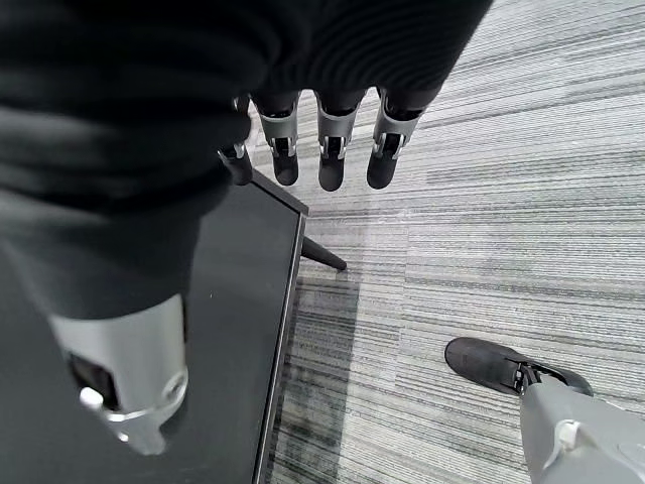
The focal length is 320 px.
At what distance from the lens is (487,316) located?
55.2 centimetres

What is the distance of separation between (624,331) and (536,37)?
567 millimetres

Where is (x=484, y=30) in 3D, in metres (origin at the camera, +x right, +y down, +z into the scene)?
(0.380, -0.488, 0.687)

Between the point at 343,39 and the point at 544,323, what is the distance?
23.55 inches

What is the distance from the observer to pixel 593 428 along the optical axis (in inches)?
8.89

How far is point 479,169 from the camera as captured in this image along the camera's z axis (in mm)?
619

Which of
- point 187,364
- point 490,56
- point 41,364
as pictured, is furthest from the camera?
point 490,56

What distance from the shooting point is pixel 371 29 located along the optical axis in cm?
6.5

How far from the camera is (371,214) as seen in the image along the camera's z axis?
712 mm

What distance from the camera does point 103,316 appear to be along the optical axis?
0.214ft

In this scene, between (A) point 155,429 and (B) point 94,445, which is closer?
(A) point 155,429

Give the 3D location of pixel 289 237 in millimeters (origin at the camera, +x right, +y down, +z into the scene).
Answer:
(-26, -27, 450)

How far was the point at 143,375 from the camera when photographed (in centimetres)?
7.5

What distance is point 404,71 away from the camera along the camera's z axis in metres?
0.077

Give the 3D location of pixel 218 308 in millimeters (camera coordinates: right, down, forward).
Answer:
(-97, 56, 344)

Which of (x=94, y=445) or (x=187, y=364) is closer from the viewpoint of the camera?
(x=94, y=445)

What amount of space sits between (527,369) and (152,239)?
0.564 metres

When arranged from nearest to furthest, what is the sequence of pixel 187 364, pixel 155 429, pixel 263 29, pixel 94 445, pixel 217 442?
pixel 263 29, pixel 155 429, pixel 94 445, pixel 187 364, pixel 217 442

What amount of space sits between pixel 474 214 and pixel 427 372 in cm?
30.7

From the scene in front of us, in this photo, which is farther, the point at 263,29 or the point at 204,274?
the point at 204,274

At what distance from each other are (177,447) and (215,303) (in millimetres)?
140

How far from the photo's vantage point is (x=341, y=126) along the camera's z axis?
0.483ft

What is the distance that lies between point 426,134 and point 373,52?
27.68 inches
